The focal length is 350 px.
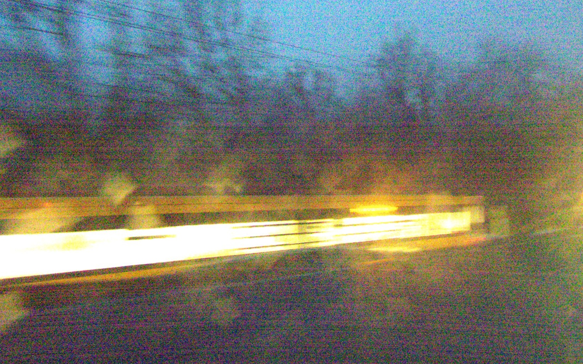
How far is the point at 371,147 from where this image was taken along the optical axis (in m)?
34.3

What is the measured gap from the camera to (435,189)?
17.9m

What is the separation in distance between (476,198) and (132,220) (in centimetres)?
1761

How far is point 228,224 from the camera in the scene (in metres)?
11.8

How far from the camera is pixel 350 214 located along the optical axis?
14.7 m

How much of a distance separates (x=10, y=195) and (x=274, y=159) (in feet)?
69.8

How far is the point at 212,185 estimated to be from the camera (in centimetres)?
1263

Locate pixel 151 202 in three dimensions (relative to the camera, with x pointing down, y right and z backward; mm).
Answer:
(602, -4227, -10455)

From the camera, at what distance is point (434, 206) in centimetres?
1765

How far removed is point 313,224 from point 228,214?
3.67m

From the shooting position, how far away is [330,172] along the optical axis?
31.7m

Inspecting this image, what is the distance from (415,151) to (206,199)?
27794 millimetres

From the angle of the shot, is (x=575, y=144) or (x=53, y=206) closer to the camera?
(x=53, y=206)

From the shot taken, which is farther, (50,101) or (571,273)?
(50,101)

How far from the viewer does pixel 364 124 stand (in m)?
32.8

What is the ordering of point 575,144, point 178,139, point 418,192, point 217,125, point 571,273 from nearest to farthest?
point 571,273, point 418,192, point 575,144, point 217,125, point 178,139

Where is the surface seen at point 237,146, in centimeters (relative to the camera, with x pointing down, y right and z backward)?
(-262, -414, -2664)

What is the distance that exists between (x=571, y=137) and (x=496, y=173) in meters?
29.2

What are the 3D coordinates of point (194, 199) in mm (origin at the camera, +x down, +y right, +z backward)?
(527, -3154, -11194)

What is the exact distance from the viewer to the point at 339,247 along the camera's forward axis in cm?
829

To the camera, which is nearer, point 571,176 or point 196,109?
point 571,176

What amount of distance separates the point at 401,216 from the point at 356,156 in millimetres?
20651

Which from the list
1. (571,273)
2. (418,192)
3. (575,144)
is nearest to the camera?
(571,273)
